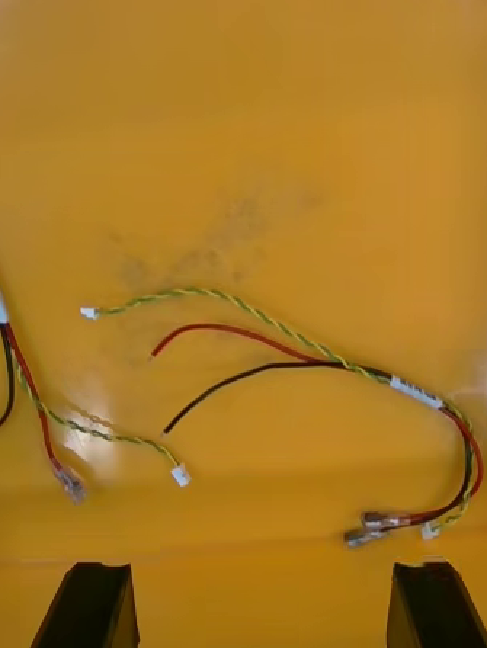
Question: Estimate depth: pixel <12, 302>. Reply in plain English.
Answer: It's 21.3 cm away.

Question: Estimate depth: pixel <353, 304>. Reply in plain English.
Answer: It's 21.0 cm away.

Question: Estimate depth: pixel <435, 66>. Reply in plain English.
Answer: It's 17.2 cm away.

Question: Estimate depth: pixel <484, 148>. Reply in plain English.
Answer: It's 18.3 cm away.

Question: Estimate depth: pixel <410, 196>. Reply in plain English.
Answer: It's 19.1 cm away.

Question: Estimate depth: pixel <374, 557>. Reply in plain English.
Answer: It's 25.6 cm away.

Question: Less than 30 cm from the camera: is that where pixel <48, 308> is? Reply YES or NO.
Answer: YES

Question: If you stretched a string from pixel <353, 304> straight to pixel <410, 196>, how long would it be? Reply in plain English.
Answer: Roughly 4.3 cm in a straight line.

